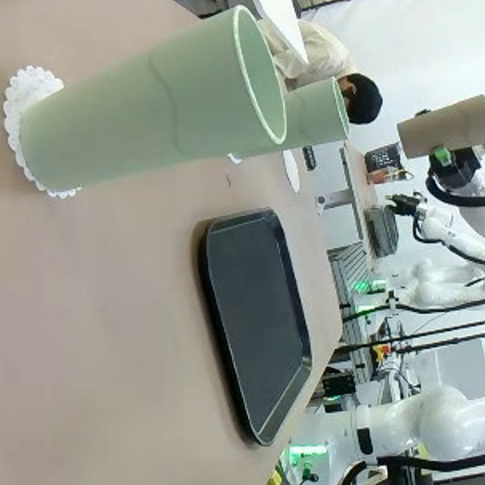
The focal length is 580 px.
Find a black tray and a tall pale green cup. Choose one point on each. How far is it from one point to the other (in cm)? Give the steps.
Black tray: pixel (245, 266), depth: about 75.6 cm
Tall pale green cup: pixel (199, 96), depth: about 28.8 cm
Offset in the image plane: about 5.0 cm
Depth offset = 75.6 - 28.8 = 46.8 cm
Straight-line distance = sqrt(offset in the image plane^2 + depth offset^2) = sqrt(5.0^2 + 46.8^2) = 47.1 cm
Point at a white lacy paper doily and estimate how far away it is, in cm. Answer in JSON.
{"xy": [32, 82], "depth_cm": 35.3}
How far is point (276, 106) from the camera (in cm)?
34.5
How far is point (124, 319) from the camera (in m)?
0.430
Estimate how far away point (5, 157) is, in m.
0.318
